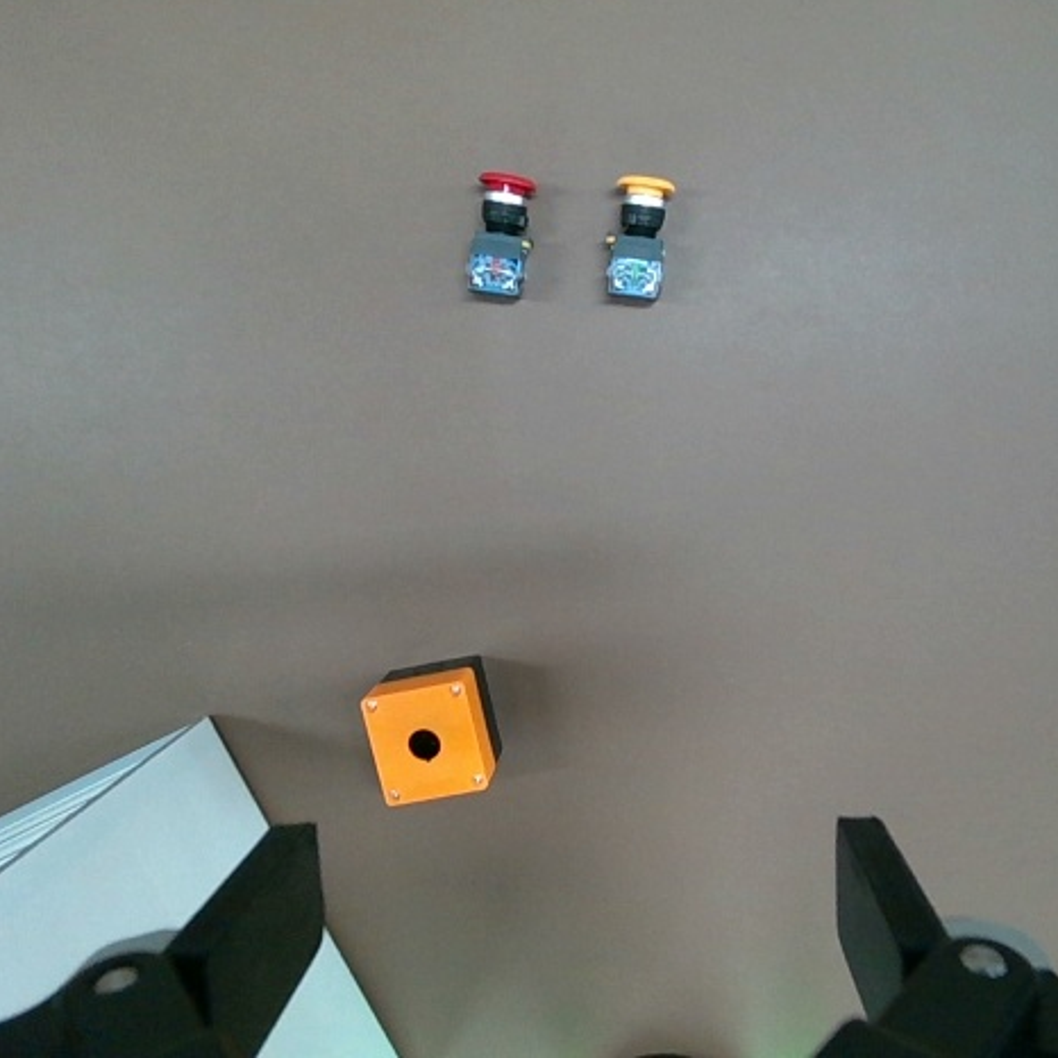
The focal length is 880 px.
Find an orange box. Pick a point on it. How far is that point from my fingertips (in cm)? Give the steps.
Where the fingertips would meet: pixel (578, 836), depth: about 16.4 cm
Orange box: pixel (427, 716), depth: about 58.0 cm
Ahead = object depth - fingertip depth = 58.0 - 16.4 = 41.6 cm
Right of the fingertips: about -12.7 cm
Down from the fingertips: about 7.2 cm
Total distance = sqrt(ahead^2 + right^2 + down^2) = sqrt(41.6^2 + (-12.7)^2 + 7.2^2) = 44.1 cm
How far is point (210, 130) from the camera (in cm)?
59.3
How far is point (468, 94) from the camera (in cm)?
58.8
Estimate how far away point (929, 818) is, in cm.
65.1
